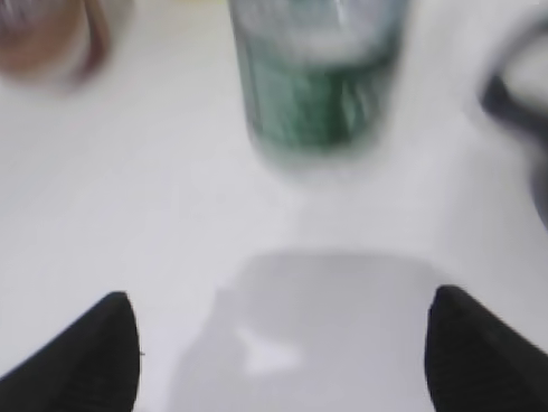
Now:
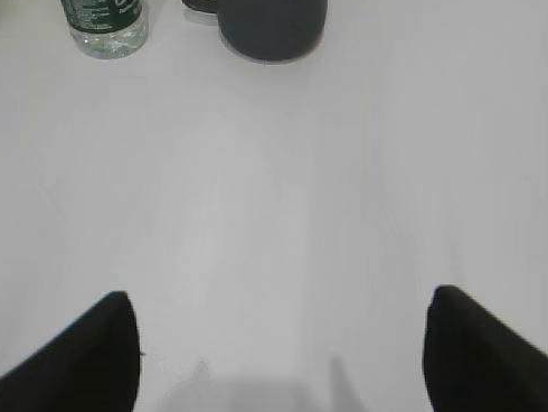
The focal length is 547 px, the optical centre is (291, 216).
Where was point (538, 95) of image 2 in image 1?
out of view
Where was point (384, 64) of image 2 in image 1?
out of view
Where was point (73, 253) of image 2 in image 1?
out of view
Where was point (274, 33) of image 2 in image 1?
out of view
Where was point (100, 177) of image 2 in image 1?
out of view
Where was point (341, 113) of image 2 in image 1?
out of view
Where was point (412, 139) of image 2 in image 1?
out of view
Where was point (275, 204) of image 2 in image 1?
out of view
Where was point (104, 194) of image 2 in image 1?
out of view
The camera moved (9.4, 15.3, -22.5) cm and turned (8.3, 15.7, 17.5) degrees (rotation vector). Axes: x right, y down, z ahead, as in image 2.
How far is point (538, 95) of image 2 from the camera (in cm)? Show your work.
Match in image 1: out of view, so can't triangulate
Depth ≈ 42.0 cm
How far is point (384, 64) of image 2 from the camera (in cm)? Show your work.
Match in image 1: out of view, so can't triangulate
Depth ≈ 43.8 cm
